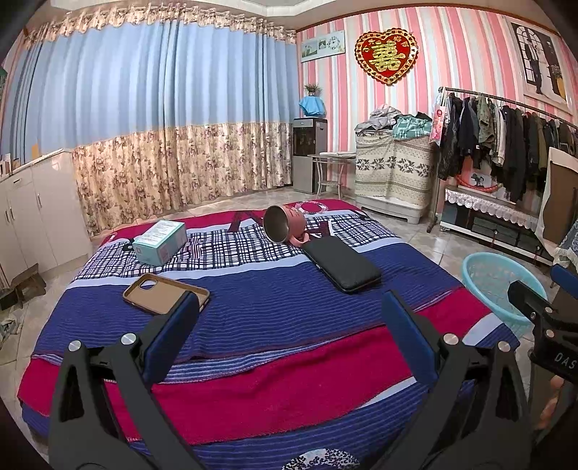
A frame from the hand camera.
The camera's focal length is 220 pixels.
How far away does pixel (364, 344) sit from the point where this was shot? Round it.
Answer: around 0.22 meters
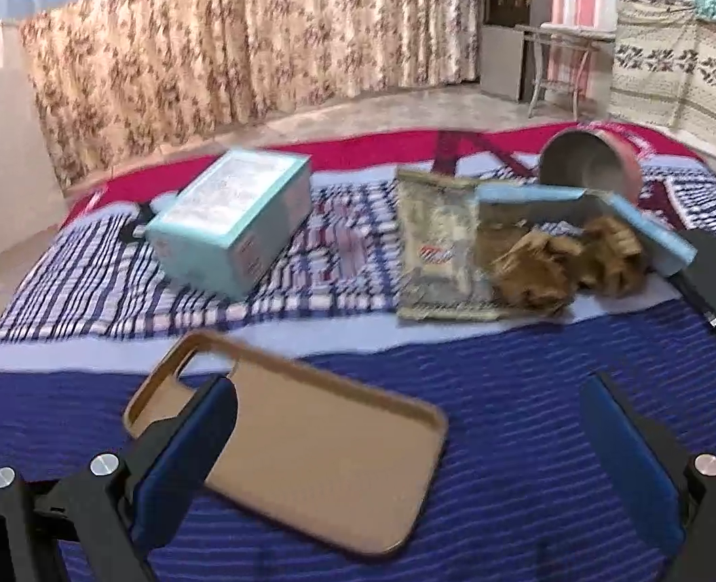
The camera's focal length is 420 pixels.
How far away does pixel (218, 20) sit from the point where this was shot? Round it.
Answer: around 1.75 meters
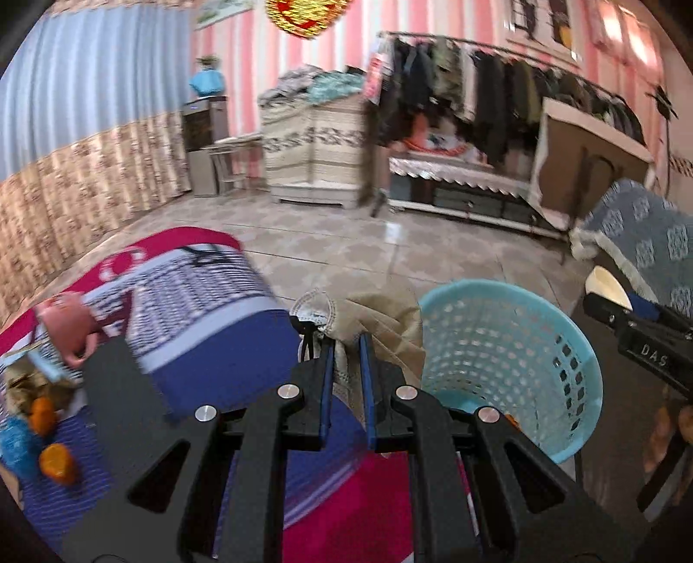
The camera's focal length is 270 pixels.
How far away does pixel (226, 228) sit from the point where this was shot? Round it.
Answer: around 1.68 meters
